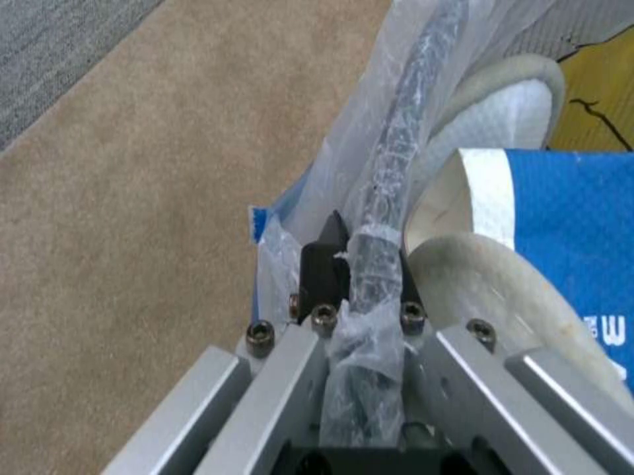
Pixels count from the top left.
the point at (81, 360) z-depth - 363mm
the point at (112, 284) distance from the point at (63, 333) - 62mm
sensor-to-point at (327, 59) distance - 634mm
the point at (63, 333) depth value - 369mm
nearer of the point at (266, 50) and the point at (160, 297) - the point at (160, 297)
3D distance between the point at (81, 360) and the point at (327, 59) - 540mm
